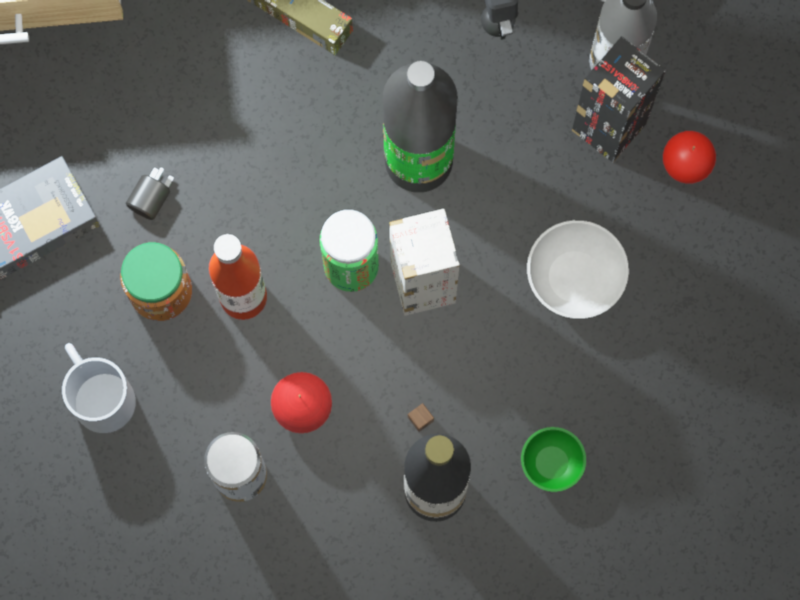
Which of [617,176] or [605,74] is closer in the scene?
[605,74]

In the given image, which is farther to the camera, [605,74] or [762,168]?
[762,168]

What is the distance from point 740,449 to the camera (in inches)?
95.53

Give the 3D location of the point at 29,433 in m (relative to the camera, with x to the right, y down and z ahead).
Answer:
(-0.460, 0.166, 2.434)

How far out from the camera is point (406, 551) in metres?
2.397

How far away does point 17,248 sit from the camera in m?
2.450

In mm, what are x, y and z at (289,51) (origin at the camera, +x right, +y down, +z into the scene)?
(-144, -324, 2557)

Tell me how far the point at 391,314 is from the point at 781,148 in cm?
54.7

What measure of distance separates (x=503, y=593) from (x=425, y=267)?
0.416 metres

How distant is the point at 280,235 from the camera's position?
2.496 metres

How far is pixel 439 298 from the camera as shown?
242.7 cm

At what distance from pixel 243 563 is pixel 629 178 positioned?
69.1 centimetres

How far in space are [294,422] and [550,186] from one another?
17.90 inches

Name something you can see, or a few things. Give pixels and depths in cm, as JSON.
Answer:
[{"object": "box", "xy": [617, 99], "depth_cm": 233.4}]

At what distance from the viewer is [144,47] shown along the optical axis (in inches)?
100.73

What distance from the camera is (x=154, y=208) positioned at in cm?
247.6

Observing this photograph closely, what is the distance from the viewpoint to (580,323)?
246.6cm
